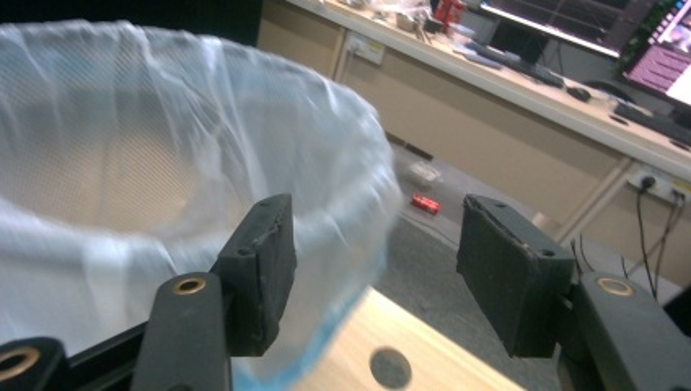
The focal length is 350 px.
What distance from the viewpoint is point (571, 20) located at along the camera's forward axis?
1369mm

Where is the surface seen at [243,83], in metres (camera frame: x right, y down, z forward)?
(-0.083, -0.094, 0.293)

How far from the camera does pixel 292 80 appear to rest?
11.27 inches

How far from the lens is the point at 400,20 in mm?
1412

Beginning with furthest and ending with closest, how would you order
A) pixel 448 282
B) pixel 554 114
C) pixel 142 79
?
pixel 448 282 > pixel 554 114 > pixel 142 79

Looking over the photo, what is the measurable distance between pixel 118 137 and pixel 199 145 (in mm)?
61

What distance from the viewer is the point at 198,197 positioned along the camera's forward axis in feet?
1.063

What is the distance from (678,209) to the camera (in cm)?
114.8

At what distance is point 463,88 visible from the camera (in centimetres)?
135.4

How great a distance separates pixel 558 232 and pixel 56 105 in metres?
1.582

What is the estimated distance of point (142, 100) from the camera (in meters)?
0.274

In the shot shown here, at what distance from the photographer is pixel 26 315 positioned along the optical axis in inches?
4.68

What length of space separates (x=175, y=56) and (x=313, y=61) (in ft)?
4.623

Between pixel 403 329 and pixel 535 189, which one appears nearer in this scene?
pixel 403 329

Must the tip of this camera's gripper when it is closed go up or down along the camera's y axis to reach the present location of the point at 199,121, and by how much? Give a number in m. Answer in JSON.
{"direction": "up", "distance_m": 0.072}

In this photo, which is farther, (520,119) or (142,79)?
(520,119)

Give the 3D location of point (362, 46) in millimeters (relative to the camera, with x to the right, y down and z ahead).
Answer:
(76, -615, 1445)

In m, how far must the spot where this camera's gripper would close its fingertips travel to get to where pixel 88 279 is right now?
0.091

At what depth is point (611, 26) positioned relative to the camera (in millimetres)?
1319

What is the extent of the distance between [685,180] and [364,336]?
1.276 m

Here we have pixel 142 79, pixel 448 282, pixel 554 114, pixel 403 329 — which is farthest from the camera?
pixel 448 282

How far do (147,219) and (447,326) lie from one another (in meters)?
1.180

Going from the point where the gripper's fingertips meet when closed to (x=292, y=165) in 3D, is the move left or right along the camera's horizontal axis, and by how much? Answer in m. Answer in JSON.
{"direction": "left", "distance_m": 0.054}

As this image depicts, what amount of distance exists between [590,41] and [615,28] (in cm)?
7.9

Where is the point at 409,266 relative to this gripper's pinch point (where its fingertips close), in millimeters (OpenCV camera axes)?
(260, 278, 1337)

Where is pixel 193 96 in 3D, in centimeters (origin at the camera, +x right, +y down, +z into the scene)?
(-12.3, -8.1, 28.8)
